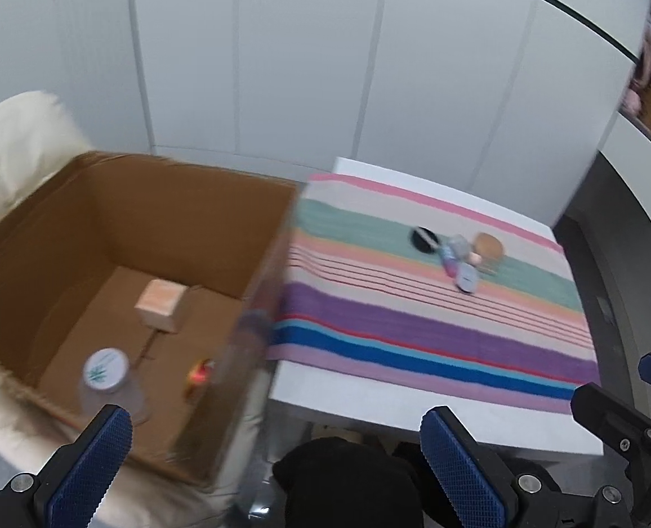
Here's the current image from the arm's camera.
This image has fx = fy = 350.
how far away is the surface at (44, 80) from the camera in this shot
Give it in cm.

It's roughly 66.6 centimetres from the lens.

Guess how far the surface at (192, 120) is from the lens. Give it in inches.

Looks like 50.2 inches.

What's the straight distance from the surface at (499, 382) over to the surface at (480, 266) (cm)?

~21.3 centimetres

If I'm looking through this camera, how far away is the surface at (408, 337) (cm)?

Roughly 44.9 centimetres from the viewpoint.

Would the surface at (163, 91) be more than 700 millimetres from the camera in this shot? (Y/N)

Y

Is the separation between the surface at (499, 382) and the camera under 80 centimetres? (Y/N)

Y

